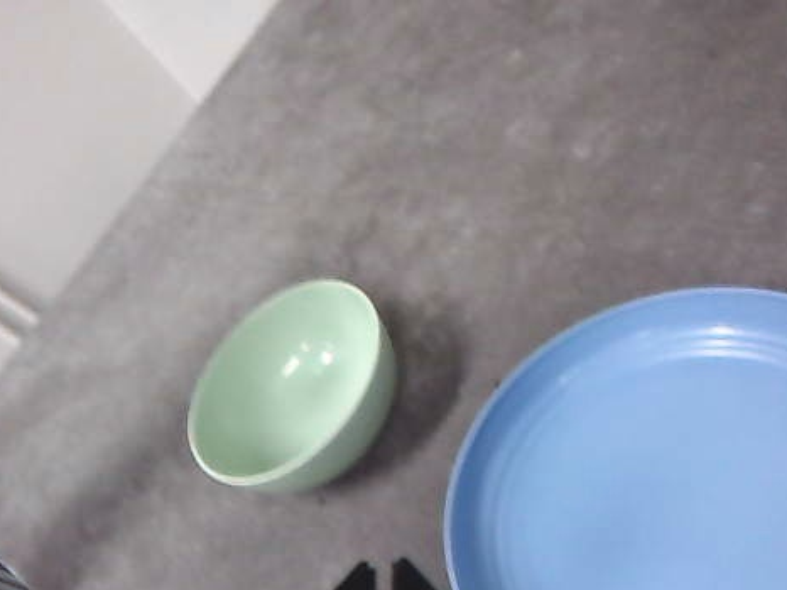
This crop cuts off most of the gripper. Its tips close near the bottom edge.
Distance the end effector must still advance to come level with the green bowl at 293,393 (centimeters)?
Around 36.2 cm forward.

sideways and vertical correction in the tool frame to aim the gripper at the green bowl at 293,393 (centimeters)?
It's 5.7 cm to the left and 10.1 cm down.

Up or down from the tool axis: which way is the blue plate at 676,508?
It's down in the gripper's frame.

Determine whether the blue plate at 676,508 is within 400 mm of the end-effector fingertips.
Yes

